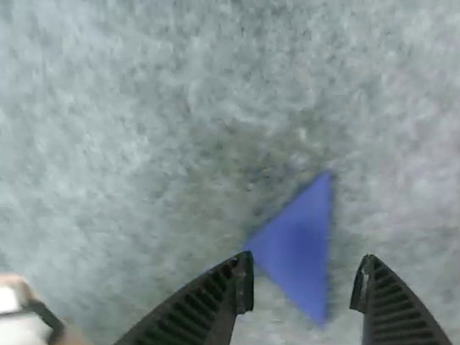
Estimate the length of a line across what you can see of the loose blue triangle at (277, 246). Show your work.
Physical span ≈ 3.6 cm
Edge pixels: (245, 246), (325, 248)
Apparent span = √((325 - 245)² + (248 - 246)²) = 80 px
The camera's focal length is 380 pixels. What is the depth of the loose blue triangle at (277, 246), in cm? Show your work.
Depth = focal length · physical span / apparent span = 380 · 3.6 / 80 = 17.1 cm
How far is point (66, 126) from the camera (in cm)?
17.9
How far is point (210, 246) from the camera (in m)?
0.178
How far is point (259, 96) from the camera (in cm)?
17.1
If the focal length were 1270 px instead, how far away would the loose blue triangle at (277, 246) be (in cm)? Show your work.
Depth = focal length · physical span / apparent span = 1270 · 3.6 / 80 = 57.1 cm
